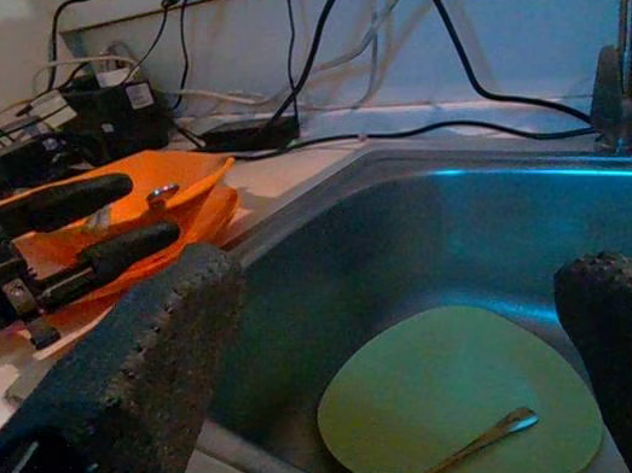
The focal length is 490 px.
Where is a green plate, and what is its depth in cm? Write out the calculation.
Pixel: (439, 378)
Opposite edges: (348, 362), (589, 461)
Size in the image = sqrt((589 - 348)**2 + (461 - 362)**2) = 261 px
True size ~ 22.7 cm
Depth = focal length * true size / size in the image = 490 * 22.7 / 261 = 42.6 cm
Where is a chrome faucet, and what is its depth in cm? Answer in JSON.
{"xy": [619, 65], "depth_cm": 40.0}
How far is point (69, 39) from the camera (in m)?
0.865
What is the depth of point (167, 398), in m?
0.070
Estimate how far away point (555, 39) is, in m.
0.472
